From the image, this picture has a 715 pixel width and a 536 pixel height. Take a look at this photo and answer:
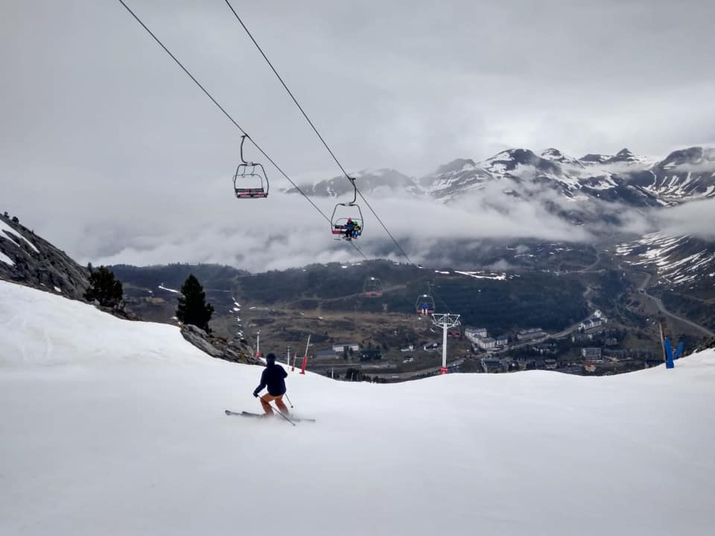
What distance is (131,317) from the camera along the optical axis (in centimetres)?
3612

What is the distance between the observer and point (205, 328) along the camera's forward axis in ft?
175

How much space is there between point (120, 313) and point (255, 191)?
18.1 m

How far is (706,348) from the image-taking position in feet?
93.7

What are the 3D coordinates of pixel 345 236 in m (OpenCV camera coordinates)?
(-0.70, -1.79, 28.39)

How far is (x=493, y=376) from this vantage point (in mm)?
25766

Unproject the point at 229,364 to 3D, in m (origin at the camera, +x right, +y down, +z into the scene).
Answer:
(-7.40, 5.55, 28.83)

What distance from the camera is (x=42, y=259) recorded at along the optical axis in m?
54.4

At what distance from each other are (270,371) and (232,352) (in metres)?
22.8

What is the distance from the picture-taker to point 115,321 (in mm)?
25734

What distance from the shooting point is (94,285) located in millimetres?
46500

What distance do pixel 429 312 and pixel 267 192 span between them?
86.0 feet

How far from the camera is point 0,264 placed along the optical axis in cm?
3822

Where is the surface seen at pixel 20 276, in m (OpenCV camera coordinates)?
(-26.45, 0.67, 39.31)

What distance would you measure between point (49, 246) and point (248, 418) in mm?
66297

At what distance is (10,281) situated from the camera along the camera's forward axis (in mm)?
24688
